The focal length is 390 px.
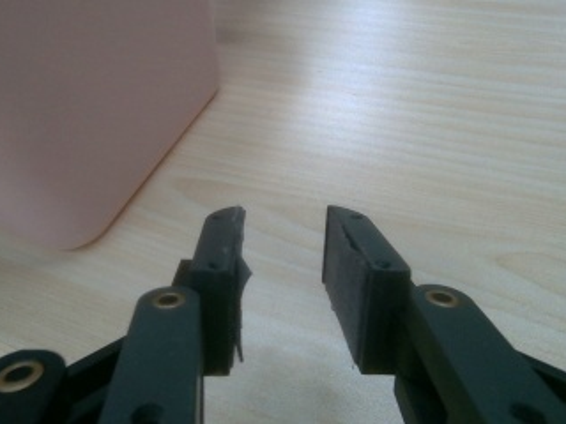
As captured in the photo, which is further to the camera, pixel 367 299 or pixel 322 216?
pixel 322 216

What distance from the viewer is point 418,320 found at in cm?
6.8

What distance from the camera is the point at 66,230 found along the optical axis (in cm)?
15.3

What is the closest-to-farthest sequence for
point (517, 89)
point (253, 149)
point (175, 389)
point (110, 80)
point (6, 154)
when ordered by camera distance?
point (175, 389) → point (6, 154) → point (110, 80) → point (253, 149) → point (517, 89)

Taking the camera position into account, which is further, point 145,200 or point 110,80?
point 145,200

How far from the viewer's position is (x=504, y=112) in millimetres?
218

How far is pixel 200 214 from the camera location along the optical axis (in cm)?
17.8

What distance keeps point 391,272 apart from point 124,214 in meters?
0.142

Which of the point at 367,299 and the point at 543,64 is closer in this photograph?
the point at 367,299

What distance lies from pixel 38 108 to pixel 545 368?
0.482ft

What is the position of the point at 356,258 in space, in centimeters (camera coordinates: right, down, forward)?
(1.5, 1.0, 8.0)

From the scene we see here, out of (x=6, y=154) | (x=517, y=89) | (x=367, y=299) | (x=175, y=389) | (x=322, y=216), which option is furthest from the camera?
(x=517, y=89)

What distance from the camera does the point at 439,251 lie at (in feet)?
0.545

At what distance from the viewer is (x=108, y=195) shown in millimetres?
164

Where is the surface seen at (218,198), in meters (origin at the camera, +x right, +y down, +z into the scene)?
(-0.031, -0.006, 0.184)

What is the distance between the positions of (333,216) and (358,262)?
2.3 centimetres

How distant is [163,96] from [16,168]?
0.256 ft

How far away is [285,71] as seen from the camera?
246mm

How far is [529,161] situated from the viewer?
0.196 m

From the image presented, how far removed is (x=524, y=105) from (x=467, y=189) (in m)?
0.076

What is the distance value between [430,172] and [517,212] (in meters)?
0.040

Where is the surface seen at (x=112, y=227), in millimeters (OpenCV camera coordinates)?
(-80, 7, 174)

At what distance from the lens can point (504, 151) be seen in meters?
0.201
